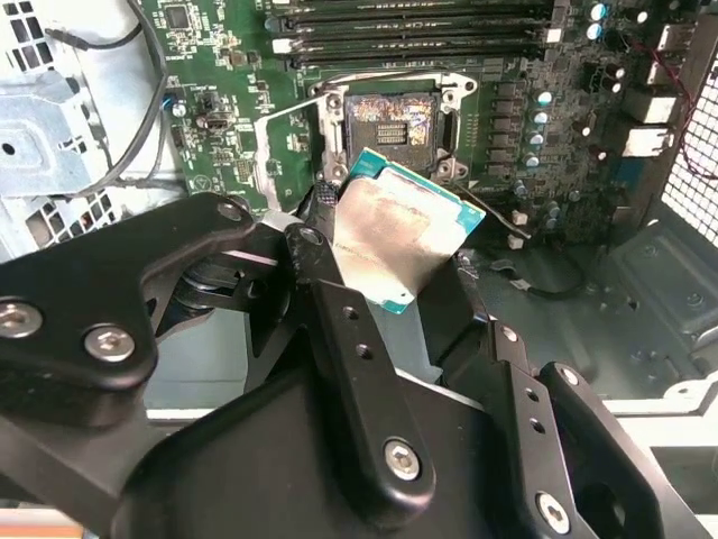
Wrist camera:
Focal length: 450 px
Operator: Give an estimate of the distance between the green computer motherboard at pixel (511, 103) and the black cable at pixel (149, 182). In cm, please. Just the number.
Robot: 25.4
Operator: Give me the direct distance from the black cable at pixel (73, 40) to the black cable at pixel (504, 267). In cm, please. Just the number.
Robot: 30.9
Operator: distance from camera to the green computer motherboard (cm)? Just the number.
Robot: 26.9
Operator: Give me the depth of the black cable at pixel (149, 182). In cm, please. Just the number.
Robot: 32.5
